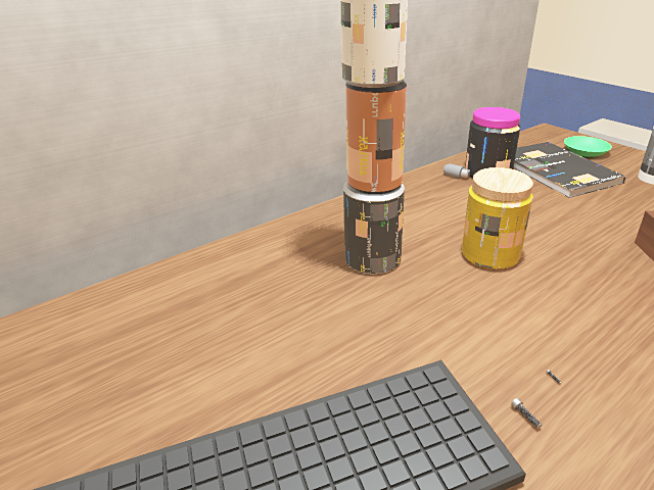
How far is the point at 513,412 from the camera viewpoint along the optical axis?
0.43 metres

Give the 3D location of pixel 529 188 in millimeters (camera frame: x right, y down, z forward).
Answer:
(240, -67, 559)

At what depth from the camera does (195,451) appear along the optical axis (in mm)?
395

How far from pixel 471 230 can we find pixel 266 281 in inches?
10.41

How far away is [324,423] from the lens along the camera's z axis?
0.41 metres

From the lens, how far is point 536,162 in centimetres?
86.5

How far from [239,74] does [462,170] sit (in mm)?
401

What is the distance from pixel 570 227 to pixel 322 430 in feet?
1.64

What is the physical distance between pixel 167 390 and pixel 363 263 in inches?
10.29

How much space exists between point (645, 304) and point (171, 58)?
0.65 metres

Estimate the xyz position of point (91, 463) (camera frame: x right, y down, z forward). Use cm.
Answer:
(-18.9, 17.7, 41.2)

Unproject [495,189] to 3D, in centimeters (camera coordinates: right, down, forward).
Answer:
(19.7, -6.5, 55.6)

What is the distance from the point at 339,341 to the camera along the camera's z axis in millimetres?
516

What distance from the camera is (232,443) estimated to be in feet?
1.31

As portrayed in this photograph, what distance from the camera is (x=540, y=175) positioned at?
0.83 m

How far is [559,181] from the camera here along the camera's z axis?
796 mm

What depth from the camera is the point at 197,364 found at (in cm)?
49.9

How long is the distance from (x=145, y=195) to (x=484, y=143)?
0.53 m
